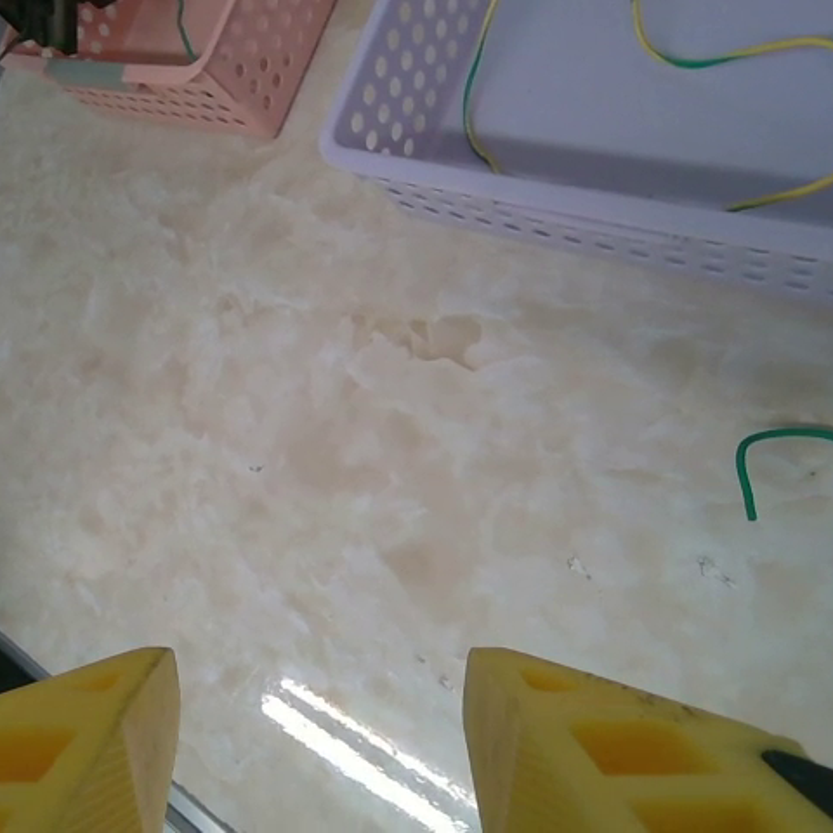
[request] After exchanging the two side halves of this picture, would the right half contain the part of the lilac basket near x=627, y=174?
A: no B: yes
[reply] A
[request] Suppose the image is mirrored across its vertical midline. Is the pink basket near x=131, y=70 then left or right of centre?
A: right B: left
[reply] A
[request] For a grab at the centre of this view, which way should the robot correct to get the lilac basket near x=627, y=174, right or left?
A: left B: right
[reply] B
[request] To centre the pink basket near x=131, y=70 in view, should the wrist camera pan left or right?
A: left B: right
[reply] A
